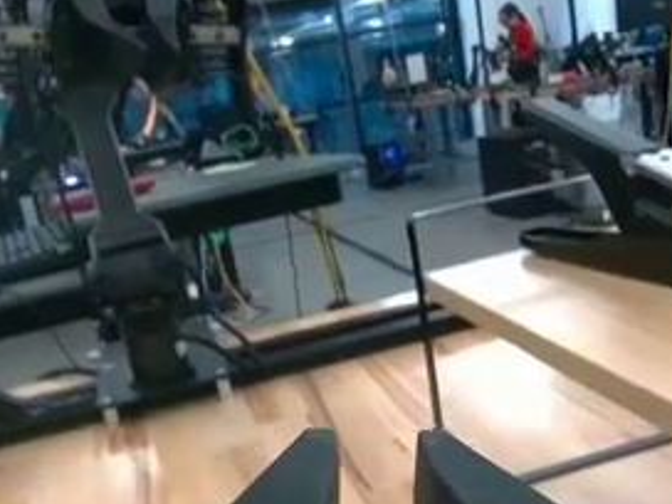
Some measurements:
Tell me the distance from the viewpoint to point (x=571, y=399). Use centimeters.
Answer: 61.3
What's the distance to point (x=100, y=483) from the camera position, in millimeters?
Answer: 606
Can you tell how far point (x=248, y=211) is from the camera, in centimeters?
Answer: 123.9
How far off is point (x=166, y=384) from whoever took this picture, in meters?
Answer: 0.742
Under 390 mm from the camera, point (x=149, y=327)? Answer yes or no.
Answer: No
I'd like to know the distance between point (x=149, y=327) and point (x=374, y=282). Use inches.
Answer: 119.9
